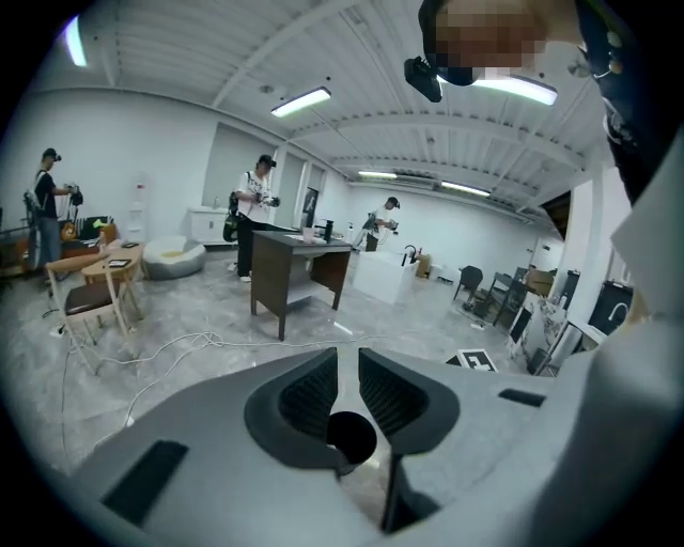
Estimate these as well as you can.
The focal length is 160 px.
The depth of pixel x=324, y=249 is 115.2 centimeters.
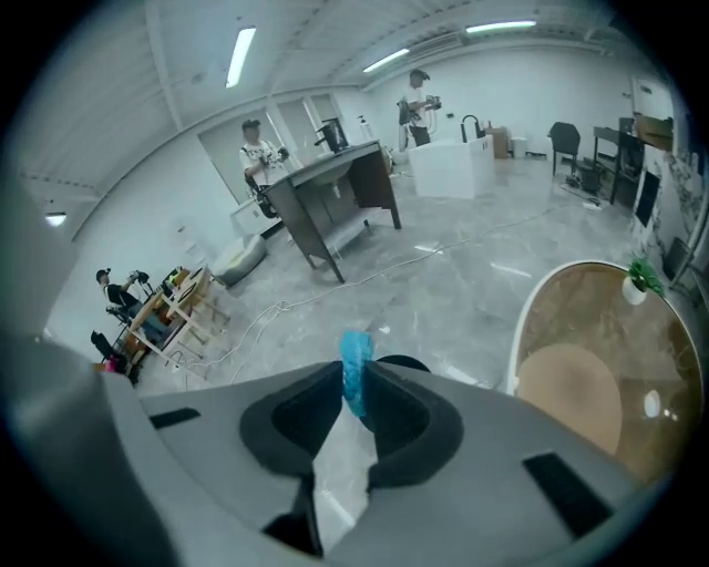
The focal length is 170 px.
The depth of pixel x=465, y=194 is 135.9 centimeters.
